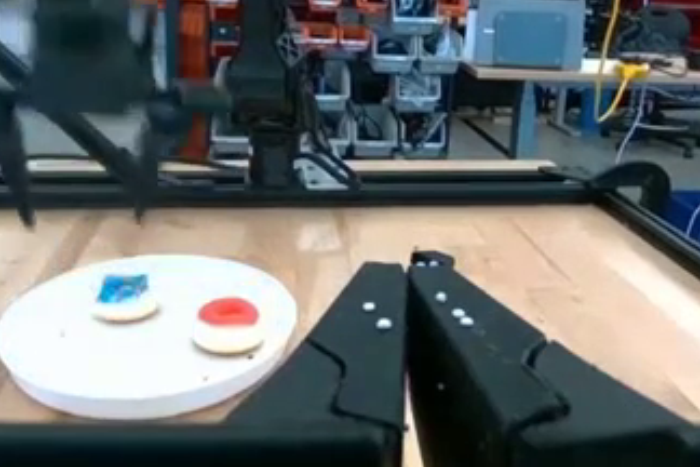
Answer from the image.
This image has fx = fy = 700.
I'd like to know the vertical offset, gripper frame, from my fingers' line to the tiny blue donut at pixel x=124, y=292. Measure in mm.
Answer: down by 209
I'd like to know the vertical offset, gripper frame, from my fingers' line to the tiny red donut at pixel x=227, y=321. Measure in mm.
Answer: down by 205
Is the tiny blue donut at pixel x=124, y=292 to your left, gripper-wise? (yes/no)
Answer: yes
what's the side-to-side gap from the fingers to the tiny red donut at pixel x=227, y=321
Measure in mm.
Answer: left by 81
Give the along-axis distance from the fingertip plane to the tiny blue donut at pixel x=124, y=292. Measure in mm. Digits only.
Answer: 337
